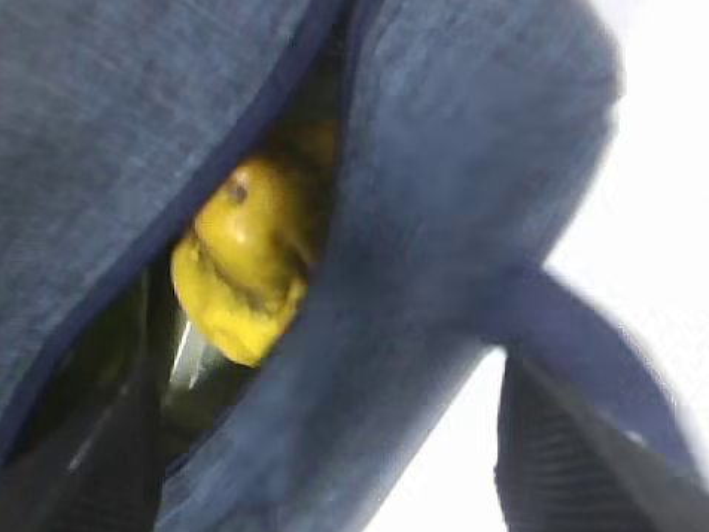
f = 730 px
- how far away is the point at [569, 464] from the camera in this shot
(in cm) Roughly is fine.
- About 9 centimeters.
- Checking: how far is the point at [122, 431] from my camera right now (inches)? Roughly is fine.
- About 4 inches.
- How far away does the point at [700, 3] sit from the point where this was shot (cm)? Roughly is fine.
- About 29 centimeters.
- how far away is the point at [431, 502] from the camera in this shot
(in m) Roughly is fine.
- About 0.32 meters.
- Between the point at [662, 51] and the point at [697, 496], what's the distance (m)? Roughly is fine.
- About 0.25 meters.
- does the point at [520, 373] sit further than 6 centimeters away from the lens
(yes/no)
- Yes.
